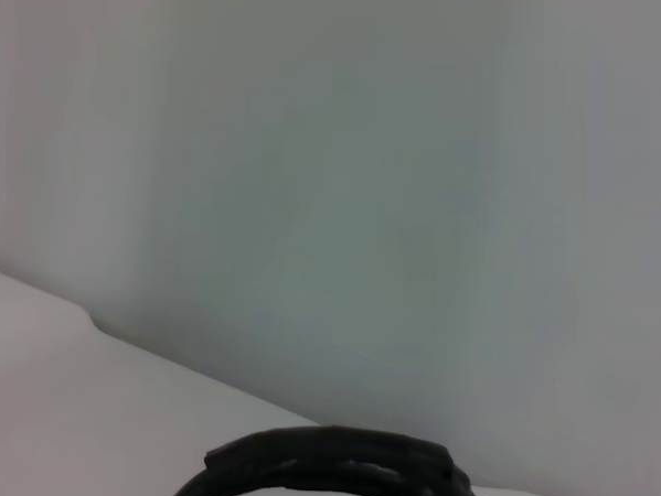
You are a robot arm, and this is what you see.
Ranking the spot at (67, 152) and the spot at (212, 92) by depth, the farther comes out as the spot at (67, 152).
